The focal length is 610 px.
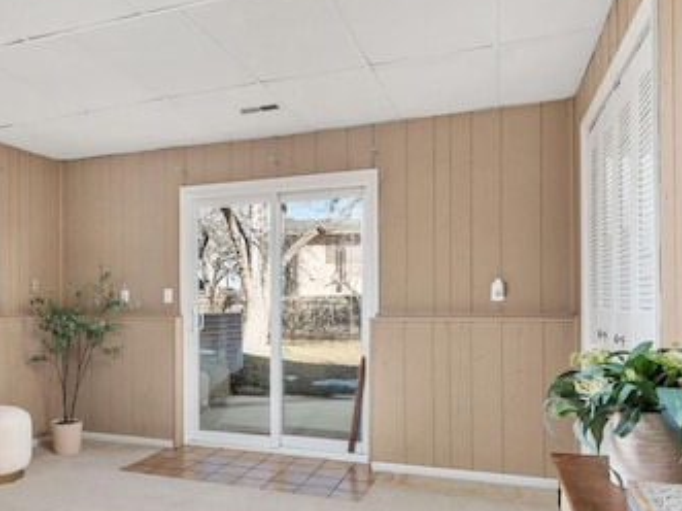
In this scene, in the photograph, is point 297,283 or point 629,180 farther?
point 297,283

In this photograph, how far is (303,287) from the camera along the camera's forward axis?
489 cm

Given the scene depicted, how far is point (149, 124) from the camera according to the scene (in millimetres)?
4460

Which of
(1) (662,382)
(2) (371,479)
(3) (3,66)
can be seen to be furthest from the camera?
(2) (371,479)

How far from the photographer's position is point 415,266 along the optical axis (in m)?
4.62

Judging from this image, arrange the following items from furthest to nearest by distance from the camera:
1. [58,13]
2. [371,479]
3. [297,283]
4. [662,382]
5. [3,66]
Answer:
[297,283]
[371,479]
[3,66]
[58,13]
[662,382]

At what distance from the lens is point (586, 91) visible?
3.91m

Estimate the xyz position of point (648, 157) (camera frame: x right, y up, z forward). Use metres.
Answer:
(1.07, 0.33, 2.52)

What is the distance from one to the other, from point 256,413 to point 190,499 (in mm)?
1469

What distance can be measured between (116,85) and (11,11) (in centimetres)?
101

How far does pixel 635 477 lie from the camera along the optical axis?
1.44 m

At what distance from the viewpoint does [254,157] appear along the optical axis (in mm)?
5001

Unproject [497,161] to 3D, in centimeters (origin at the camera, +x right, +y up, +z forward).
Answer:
(101, 60, 452)

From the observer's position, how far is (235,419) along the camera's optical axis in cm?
500

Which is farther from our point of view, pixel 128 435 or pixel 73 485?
pixel 128 435

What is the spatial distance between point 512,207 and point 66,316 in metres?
3.50

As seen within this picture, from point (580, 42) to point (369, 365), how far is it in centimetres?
234

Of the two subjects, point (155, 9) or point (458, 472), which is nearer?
point (155, 9)

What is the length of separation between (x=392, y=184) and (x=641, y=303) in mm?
2319

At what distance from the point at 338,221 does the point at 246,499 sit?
224 centimetres

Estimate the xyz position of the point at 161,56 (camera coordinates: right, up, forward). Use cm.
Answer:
(-96, 104, 326)

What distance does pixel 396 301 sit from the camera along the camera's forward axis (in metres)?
4.62

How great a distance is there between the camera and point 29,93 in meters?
3.65
